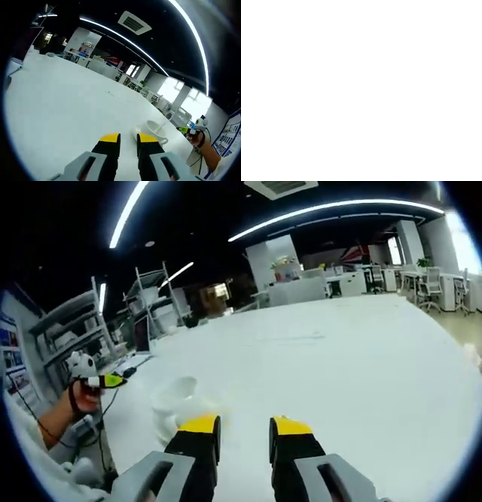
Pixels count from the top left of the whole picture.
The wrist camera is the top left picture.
<question>Work out how far the spoon at column 161, row 126 is from the camera's viewpoint. Use centimeters.</question>
<answer>30 cm.</answer>
<question>The white table at column 64, row 101 — depth in centimeters?</question>
<answer>21 cm.</answer>
<question>Depth order question: does the spot at column 104, row 106 come after the spot at column 136, row 40 going away from the camera? Write 1 for yes and 0 for no.</question>
<answer>0</answer>
<question>Which of these two is further from the camera: the spot at column 173, row 76, the spot at column 184, row 101?</question>
<answer>The spot at column 173, row 76.</answer>
<question>How far off is the white table at column 64, row 101 from the spot at column 184, row 101 in centimeters?</question>
<answer>504 cm.</answer>
<question>What's the depth of the spot at column 78, row 39 in this frame in centimeters?</question>
<answer>318 cm.</answer>
